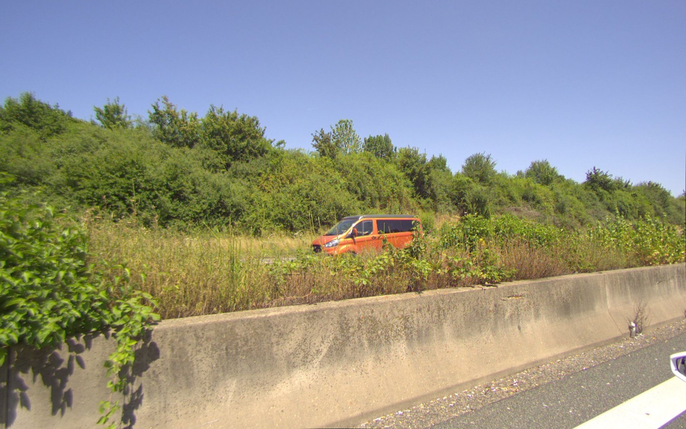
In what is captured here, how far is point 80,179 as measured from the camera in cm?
2030

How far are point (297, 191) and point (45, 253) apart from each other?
81.1ft

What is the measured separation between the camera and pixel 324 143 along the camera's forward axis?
31.0m

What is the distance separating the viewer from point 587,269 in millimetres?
4862

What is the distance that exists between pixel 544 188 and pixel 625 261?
46454 millimetres

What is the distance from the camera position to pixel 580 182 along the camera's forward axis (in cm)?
5609

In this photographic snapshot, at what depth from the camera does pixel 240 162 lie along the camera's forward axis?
87.6ft

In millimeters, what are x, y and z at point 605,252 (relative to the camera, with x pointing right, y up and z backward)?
(4179, -553, -5650)

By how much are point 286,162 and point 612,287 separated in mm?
25638

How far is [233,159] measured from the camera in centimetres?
2625

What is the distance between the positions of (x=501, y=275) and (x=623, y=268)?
2.54 meters

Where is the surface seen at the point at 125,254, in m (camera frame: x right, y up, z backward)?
(-1.52, -0.25, -2.44)

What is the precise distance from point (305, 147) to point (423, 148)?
549 inches

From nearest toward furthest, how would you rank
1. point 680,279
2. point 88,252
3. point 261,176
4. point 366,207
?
point 88,252 → point 680,279 → point 261,176 → point 366,207

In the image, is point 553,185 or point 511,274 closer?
point 511,274

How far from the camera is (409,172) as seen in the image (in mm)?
36991

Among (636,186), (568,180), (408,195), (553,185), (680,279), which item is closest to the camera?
(680,279)

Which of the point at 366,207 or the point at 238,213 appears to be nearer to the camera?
the point at 238,213

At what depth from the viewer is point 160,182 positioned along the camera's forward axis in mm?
21625

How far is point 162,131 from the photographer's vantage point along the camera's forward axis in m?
26.0

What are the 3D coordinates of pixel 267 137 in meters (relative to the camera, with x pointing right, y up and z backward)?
(-6.96, 6.78, -31.10)

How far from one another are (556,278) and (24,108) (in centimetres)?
3607

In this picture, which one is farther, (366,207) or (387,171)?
(387,171)
